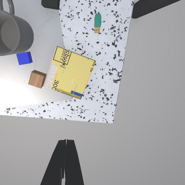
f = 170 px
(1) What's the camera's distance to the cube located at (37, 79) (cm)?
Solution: About 37.5 centimetres
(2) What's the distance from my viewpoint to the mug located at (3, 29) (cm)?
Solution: About 36.4 centimetres
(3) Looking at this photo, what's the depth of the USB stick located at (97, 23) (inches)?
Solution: About 14.9 inches
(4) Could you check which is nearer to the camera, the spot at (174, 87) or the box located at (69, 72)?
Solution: The box located at (69, 72)
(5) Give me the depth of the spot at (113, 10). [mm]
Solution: About 381 millimetres
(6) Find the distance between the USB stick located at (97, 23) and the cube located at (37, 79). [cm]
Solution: About 18.5 centimetres
